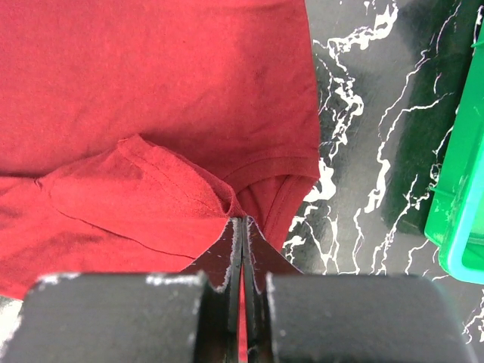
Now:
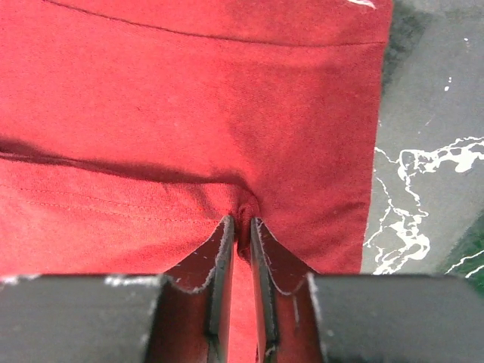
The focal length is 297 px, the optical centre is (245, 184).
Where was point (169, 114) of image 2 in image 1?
[198, 35]
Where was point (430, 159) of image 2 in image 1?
[345, 43]
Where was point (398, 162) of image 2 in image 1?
[328, 47]
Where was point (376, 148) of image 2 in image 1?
[313, 40]
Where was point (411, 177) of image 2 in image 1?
[338, 55]
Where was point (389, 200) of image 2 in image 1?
[330, 73]
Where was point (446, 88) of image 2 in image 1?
[340, 2]
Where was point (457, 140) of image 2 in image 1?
[355, 29]
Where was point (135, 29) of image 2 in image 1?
out of view
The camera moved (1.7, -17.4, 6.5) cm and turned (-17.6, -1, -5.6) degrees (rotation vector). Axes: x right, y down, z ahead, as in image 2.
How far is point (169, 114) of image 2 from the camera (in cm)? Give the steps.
Match in image 1: (198, 35)
Lens distortion: small
Without the rotation = (198, 35) rotated by (17.6, 1, 5.6) degrees = (216, -110)
Parallax in y = -110 − 114 = -224 px
Pixels from centre = -110 − 184 = -294 px
Depth = (focal length × move down − pixels from centre × move ahead) / parallax = (297 × (-17.4) − (-294) × 6.5) / (-224) = (-5167.8 − (-1911)) / (-224) = -3256.8 / (-224) = 14.5 cm
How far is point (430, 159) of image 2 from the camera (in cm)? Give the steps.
Match in image 1: (345, 43)
Lens distortion: small
Without the rotation = (345, 43) rotated by (17.6, 1, 5.6) degrees = (396, -80)
Parallax in y = -80 − 159 = -239 px
Pixels from centre = -80 − 184 = -264 px
Depth = (focal length × move down − pixels from centre × move ahead) / parallax = (297 × (-17.4) − (-264) × 6.5) / (-239) = (-5167.8 − (-1716)) / (-239) = -3451.8 / (-239) = 14.4 cm
